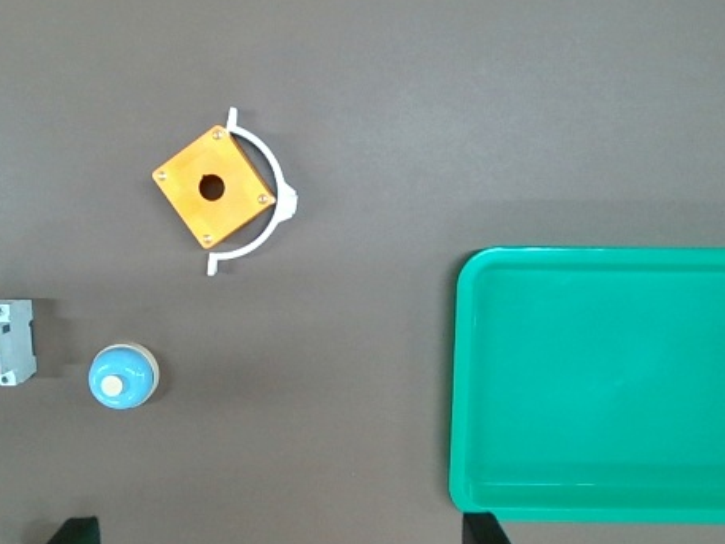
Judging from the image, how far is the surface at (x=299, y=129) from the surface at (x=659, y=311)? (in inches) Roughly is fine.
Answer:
15 inches
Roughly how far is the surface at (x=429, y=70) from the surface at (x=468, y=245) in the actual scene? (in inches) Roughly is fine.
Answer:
6 inches
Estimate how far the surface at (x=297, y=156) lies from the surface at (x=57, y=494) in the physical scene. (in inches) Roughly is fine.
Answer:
16 inches
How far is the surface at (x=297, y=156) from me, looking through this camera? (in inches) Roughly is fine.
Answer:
22 inches
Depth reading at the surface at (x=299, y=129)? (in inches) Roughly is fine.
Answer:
22 inches
